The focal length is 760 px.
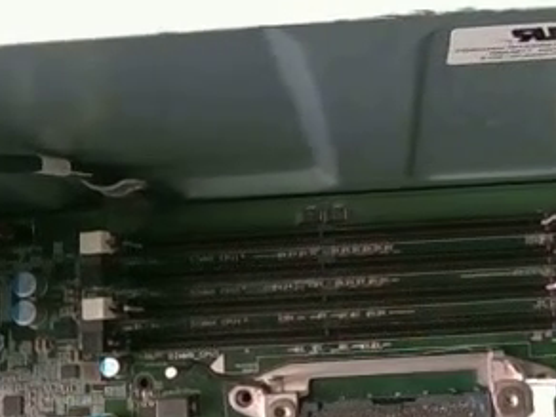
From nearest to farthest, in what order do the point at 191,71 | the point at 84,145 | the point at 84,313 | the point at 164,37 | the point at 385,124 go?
1. the point at 164,37
2. the point at 191,71
3. the point at 385,124
4. the point at 84,145
5. the point at 84,313

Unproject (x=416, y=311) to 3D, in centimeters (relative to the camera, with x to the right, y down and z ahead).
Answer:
(4.3, 3.2, 23.1)

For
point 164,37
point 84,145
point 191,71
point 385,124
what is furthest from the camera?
point 84,145

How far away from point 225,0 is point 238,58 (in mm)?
42

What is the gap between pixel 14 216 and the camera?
0.843 feet

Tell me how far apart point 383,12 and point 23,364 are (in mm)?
194

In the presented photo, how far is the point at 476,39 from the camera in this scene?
13.0cm

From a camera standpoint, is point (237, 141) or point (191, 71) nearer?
point (191, 71)

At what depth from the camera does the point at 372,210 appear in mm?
240

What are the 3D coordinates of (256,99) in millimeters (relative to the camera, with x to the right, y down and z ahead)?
(-4, -22, 161)

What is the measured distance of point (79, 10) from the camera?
0.101 m

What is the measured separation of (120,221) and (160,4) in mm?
159

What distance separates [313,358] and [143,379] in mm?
54

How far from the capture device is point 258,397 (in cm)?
23.4

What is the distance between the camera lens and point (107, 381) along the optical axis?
243mm

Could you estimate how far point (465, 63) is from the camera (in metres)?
0.142

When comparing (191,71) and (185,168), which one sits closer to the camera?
(191,71)

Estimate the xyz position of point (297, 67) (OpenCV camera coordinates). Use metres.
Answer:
(0.004, -0.026, 0.143)

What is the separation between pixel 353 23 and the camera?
0.099 m

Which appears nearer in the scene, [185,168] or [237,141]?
[237,141]

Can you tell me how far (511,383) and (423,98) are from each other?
0.104 metres

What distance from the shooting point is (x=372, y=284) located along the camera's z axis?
9.25 inches

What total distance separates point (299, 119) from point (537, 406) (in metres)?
0.114
